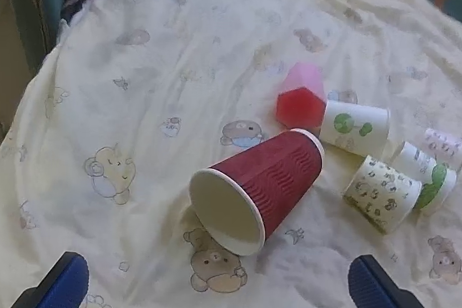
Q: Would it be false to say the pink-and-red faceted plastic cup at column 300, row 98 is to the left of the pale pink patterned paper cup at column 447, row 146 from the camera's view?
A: No
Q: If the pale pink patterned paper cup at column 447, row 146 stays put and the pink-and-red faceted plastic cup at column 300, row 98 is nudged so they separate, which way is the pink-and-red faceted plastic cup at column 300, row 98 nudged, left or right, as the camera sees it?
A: Left
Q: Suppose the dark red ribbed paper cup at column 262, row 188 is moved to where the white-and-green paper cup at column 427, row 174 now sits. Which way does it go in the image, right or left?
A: Right
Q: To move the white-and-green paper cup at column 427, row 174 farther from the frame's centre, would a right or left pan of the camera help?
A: Left
